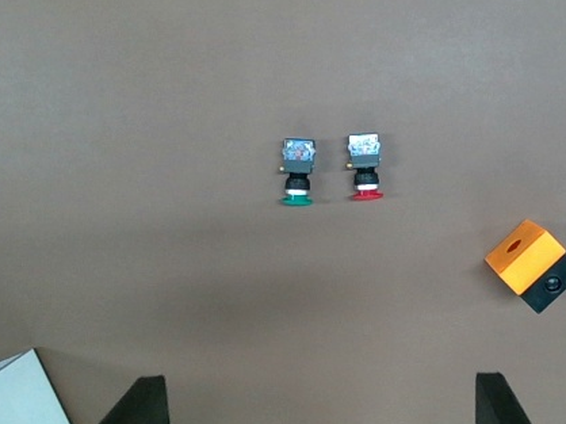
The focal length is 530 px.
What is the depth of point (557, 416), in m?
0.68
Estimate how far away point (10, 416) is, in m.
0.59
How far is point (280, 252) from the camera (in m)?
0.66
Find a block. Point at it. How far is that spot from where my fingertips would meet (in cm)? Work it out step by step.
Where the fingertips would meet: at (321, 383), depth ≈ 16.4 cm
Block: at (530, 259), depth ≈ 57.3 cm
Ahead = object depth - fingertip depth = 57.3 - 16.4 = 40.9 cm
Right of the fingertips ≈ 20.1 cm
Down from the fingertips ≈ 1.3 cm
Straight-line distance = √(ahead² + right² + down²) = √(40.9² + 20.1² + 1.3²) = 45.6 cm
